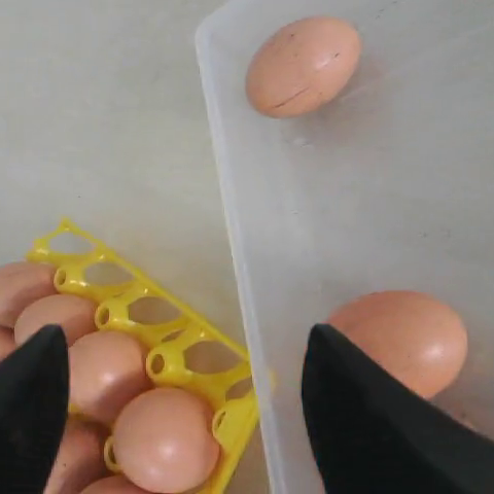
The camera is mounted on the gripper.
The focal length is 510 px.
Query: From the wrist camera, does the brown egg near (x=413, y=334) show up left or right of the gripper?
Result: With respect to the fingers, the brown egg near (x=413, y=334) is located on the right.
Query: What's the approach-axis offset to the yellow tray near (x=166, y=340) from the fingertips?
Result: In the pointing direction, the distance still to close between the jaws and the yellow tray near (x=166, y=340) is 125 mm.
Query: distance from camera to the brown egg near (x=413, y=334)?
Result: In camera coordinates, the brown egg near (x=413, y=334) has a depth of 180 mm.
